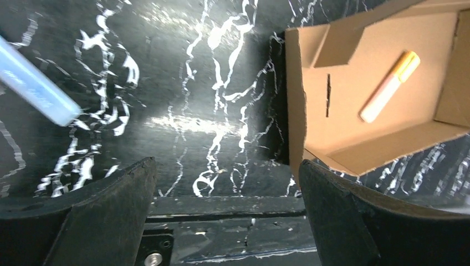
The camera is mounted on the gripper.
Looking down the gripper's axis, the fingertips are behind the orange marker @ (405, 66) by 212 millimetres.
In the left-right direction, the box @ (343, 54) is displaced from the claw by 120 millimetres right.
Horizontally, the pale blue highlighter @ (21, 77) is offset from the gripper to the left.
Along the gripper's pointing direction, the box lies ahead of the fingertips by 143 millimetres.
The forward distance from the fingertips along the gripper's pointing direction to the pale blue highlighter is 70 millimetres.
To grasp the orange marker, the jaws have to slide right.
